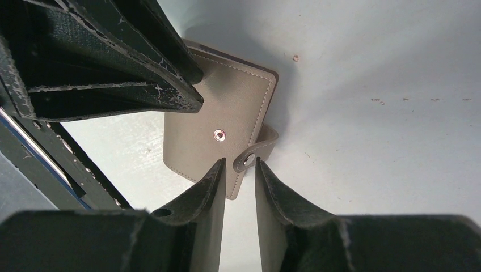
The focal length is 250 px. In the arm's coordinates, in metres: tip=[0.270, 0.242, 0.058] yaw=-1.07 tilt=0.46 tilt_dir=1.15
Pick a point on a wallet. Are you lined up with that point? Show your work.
Wallet: at (226, 132)
Where the gripper would land: (249, 144)
Error right in the image ≈ -0.018 m
Error up in the image ≈ 0.005 m
Image right, in the arm's axes = (cos(yaw), sin(yaw)) = (cos(-1.07), sin(-1.07)) = (0.480, -0.877)
Image up, in the arm's axes = (-sin(yaw), cos(yaw)) = (0.877, 0.480)
Move = error right * image right + error up * image up = -0.018 * (0.480, -0.877) + 0.005 * (0.877, 0.480) = (-0.004, 0.018) m
New position = tip + move = (0.270, 0.242) + (-0.004, 0.018) = (0.266, 0.260) m
Distance to move = sqrt((-0.004)^2 + 0.018^2) = 0.018 m
Lined up (within 0.02 m)? 0.018 < 0.02, so yes
